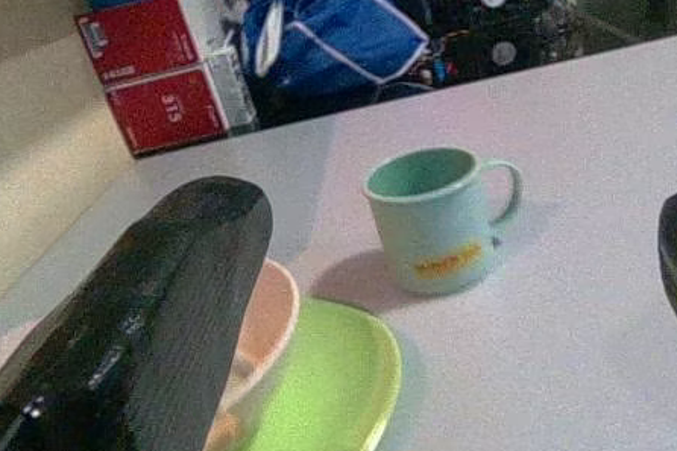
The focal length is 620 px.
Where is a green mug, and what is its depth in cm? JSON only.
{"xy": [440, 219], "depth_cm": 38.7}
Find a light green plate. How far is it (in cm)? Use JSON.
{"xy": [318, 410], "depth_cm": 33.0}
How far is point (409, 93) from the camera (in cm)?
95.9
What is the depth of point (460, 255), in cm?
40.0
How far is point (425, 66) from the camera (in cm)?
98.9
